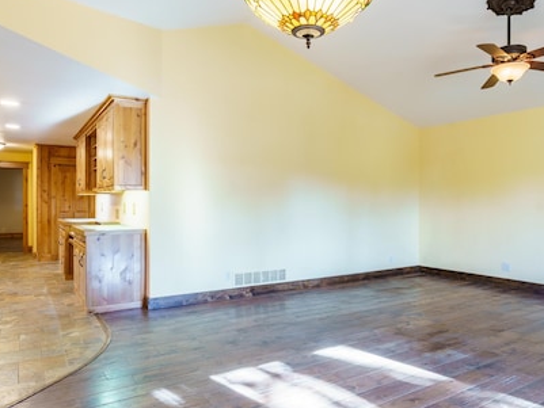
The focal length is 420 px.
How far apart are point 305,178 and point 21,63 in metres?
3.58

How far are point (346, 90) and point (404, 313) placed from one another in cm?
344

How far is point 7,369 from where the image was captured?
3.26 meters

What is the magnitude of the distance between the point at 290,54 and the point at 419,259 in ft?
13.7

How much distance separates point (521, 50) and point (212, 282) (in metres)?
4.09

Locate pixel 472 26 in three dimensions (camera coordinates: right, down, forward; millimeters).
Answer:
(2099, -1856, 4149)

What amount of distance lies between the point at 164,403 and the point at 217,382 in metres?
0.40

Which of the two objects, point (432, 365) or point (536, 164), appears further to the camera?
point (536, 164)

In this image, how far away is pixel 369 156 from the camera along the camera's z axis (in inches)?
260

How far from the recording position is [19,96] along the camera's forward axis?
4.96 m

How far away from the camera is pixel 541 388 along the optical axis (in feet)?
9.12

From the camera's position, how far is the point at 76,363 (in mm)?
3339

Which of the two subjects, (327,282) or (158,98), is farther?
(327,282)

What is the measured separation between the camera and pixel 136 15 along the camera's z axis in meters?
4.25

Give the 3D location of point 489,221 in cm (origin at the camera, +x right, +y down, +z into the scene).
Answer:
(336, 27, 625)

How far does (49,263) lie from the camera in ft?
27.9

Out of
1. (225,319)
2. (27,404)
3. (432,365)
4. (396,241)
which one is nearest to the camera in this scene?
(27,404)

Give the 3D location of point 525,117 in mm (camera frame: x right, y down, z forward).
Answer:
(3660, -1254, 5738)

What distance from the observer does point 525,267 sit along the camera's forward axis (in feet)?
19.1

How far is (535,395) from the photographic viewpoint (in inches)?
106

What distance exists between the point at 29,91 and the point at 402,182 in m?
5.52

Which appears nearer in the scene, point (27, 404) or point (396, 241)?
point (27, 404)

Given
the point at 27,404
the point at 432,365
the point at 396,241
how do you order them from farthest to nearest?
1. the point at 396,241
2. the point at 432,365
3. the point at 27,404
